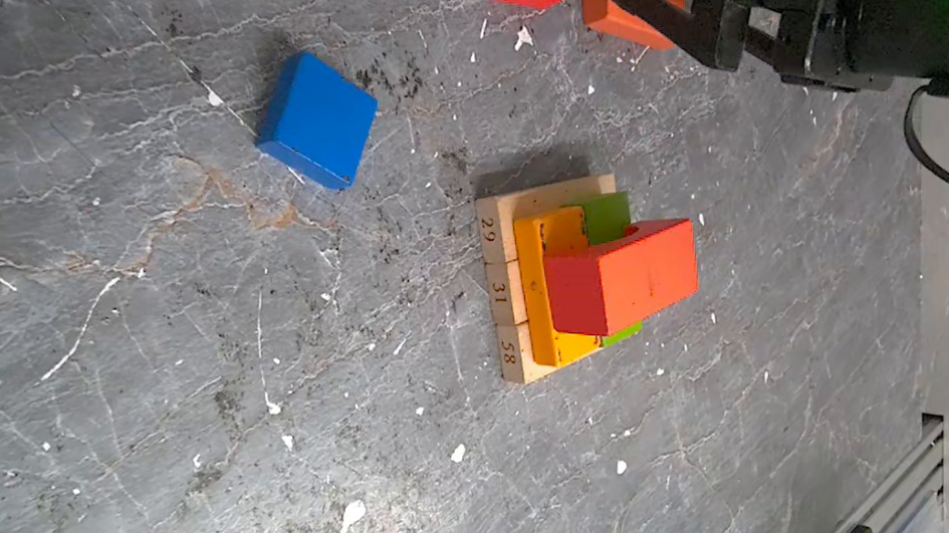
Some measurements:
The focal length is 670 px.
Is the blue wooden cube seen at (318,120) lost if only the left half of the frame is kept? no
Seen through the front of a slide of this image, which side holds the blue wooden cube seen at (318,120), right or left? left
